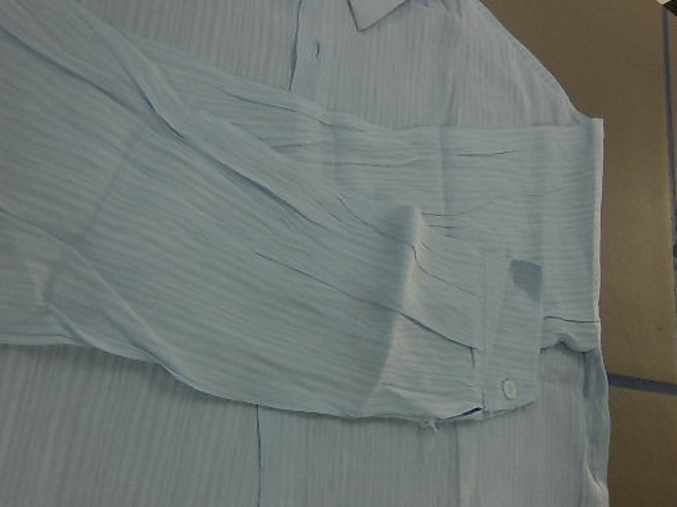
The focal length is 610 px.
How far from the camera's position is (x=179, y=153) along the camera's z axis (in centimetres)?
31.1

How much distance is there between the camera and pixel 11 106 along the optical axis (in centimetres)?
27.3

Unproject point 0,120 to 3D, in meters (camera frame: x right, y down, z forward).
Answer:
(-0.145, -0.057, 0.269)

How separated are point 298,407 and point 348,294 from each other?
70 millimetres

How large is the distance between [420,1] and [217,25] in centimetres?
16.3

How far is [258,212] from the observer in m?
0.329

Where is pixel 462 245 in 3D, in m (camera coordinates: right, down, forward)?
(0.084, -0.005, 0.409)

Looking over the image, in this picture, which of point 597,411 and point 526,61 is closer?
point 597,411

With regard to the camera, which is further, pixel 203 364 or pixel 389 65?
pixel 389 65

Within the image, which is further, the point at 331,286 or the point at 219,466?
the point at 331,286

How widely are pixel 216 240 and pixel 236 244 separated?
0.035ft

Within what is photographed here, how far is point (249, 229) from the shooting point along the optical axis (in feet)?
1.063

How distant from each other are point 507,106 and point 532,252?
4.48 inches

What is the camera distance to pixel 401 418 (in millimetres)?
352

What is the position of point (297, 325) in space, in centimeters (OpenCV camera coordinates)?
(-2.2, 3.9, 32.8)

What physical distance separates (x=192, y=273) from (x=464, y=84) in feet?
0.827

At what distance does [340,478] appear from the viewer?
1.072 feet

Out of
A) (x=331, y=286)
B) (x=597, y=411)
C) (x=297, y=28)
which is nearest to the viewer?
(x=331, y=286)

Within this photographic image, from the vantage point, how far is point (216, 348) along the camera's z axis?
30.2cm

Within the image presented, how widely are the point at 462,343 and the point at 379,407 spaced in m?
0.077

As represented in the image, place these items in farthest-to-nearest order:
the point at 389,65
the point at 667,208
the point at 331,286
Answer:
the point at 667,208
the point at 389,65
the point at 331,286

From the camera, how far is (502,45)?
477 millimetres

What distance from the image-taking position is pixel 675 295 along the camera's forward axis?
0.555 metres
